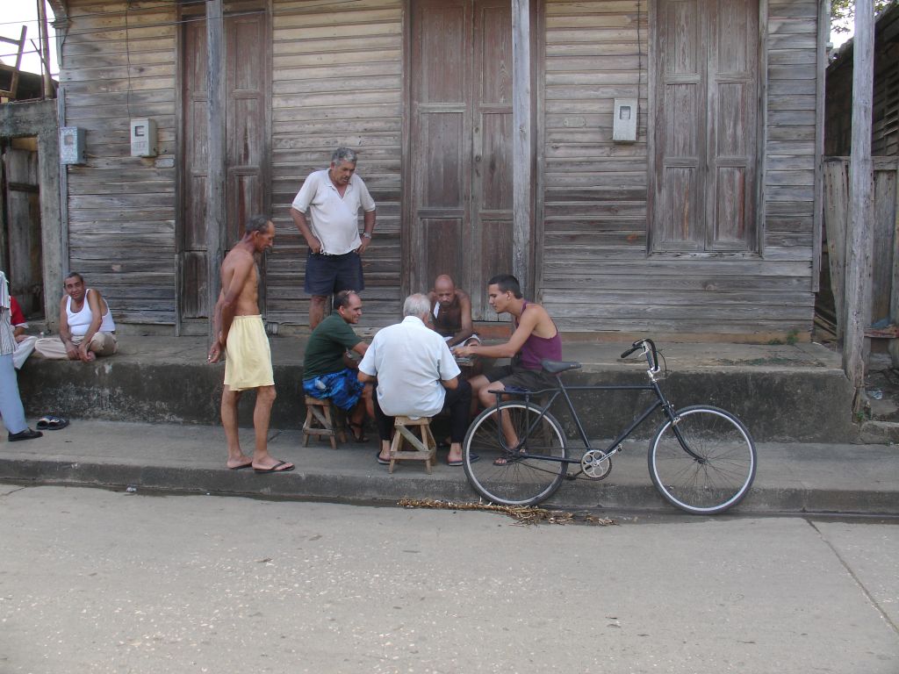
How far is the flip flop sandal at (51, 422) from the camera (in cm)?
722.3
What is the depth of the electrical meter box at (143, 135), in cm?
876.6
